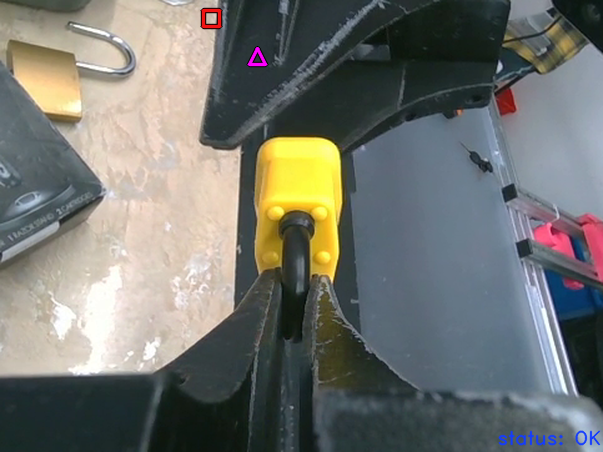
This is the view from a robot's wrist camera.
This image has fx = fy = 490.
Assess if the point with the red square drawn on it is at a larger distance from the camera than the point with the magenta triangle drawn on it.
yes
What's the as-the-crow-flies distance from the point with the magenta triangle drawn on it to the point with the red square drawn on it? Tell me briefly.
Somewhere around 47.0 cm.
